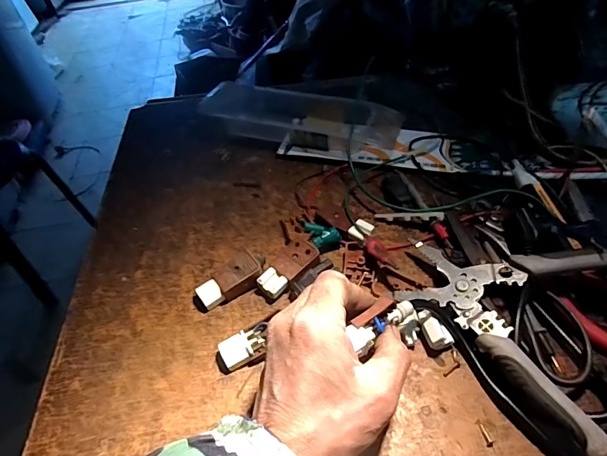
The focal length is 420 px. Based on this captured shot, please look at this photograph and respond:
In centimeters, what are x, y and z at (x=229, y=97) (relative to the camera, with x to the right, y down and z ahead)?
(-9.6, -16.8, 54.1)

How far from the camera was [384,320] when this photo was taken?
29.1 centimetres

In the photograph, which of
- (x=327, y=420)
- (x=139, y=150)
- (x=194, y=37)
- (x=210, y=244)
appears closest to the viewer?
(x=327, y=420)

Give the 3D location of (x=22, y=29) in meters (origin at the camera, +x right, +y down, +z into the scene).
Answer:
(-1.409, -0.998, 2.094)

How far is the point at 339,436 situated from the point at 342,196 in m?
0.28

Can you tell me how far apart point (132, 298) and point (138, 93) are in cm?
233.3

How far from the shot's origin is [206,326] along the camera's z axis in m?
0.36

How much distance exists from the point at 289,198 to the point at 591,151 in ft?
1.07

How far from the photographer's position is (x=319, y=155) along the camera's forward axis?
0.51m

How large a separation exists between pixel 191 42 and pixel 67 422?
8.685 feet

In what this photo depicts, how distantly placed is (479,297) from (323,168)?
234 mm

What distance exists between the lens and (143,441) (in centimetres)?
29.5

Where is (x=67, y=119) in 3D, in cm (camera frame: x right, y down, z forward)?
(-126.5, -58.4, 224.1)

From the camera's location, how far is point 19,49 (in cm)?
203.1

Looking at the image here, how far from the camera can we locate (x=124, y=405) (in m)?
0.31

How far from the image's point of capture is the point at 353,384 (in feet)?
0.79

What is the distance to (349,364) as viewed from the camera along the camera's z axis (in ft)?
0.80

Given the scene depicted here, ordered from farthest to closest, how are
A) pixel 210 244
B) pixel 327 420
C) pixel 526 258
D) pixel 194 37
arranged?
pixel 194 37 → pixel 210 244 → pixel 526 258 → pixel 327 420

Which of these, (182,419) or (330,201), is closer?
(182,419)

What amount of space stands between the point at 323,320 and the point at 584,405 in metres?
0.21

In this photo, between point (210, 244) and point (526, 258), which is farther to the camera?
point (210, 244)

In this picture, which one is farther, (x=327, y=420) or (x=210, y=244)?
(x=210, y=244)

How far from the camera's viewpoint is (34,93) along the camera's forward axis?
211.2 centimetres
